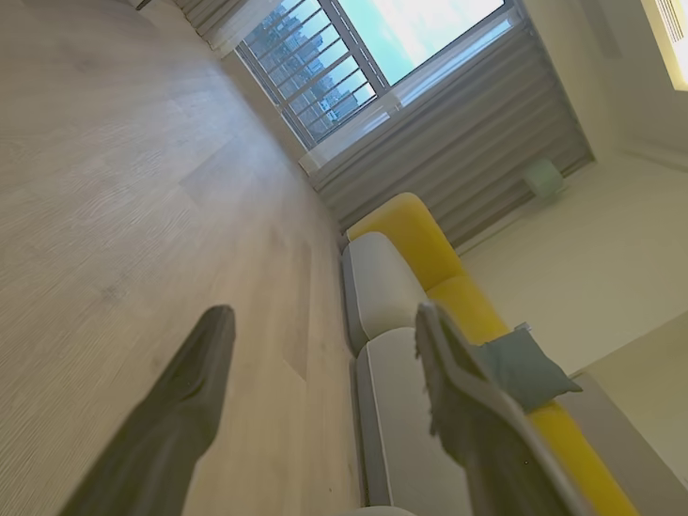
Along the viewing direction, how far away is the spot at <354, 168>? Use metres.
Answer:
3.75 m
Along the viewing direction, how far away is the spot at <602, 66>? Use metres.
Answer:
3.46 m
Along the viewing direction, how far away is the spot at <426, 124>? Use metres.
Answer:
3.67 m
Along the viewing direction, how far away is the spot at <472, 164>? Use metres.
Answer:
3.81 m
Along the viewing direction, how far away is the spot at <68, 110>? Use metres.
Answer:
1.18 m
